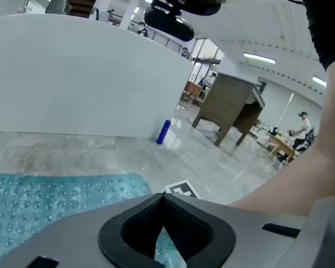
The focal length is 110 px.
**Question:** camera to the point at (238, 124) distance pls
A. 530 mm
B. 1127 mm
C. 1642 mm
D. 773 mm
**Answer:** C

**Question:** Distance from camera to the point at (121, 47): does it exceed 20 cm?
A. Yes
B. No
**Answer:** A

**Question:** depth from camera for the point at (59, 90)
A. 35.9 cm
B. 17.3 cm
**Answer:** A

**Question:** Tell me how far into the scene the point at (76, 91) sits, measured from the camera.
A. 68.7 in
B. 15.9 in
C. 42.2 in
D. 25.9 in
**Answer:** B

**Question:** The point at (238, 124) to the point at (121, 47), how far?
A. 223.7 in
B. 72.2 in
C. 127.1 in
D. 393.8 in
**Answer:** B

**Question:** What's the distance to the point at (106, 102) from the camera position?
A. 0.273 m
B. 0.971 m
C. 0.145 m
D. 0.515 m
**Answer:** D

